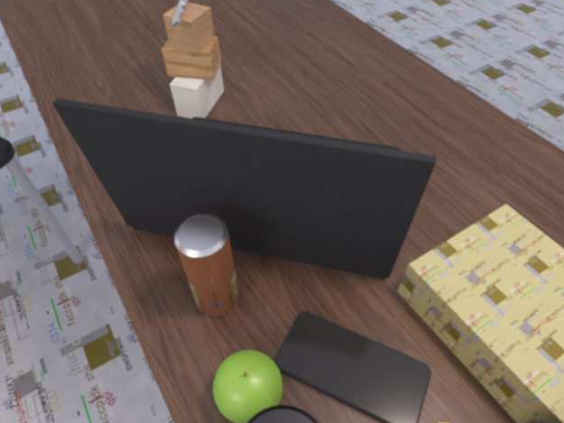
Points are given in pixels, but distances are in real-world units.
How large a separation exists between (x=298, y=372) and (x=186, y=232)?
7.59 inches

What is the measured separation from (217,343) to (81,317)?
876 millimetres

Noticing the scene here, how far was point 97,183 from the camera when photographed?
0.651 meters

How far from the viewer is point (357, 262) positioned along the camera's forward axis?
0.520 metres

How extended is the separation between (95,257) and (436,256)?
1.135m

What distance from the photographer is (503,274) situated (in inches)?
18.50

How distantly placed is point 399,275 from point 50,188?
4.527ft

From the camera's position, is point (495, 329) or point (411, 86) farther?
point (411, 86)

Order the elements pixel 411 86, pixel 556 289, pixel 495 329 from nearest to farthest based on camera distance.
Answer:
pixel 495 329 → pixel 556 289 → pixel 411 86

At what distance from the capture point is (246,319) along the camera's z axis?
0.508m

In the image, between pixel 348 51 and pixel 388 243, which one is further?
pixel 348 51

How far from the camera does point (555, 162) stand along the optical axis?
66.9 centimetres

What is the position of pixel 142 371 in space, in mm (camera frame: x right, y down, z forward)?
(-361, 412, 1105)

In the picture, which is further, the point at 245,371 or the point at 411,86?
the point at 411,86

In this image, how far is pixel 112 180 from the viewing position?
499 millimetres

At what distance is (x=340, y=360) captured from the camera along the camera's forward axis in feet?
1.536

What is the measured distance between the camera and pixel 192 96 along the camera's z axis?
27.79 inches

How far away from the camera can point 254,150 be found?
0.393 metres

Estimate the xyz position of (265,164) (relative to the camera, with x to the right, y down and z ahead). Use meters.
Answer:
(-0.015, -0.044, 0.406)

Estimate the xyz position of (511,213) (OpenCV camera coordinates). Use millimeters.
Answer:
(280, 2, 524)

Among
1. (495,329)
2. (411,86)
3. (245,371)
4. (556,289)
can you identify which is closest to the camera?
(245,371)

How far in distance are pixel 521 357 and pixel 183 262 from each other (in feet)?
1.118

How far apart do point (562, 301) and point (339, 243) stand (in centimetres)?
23.8
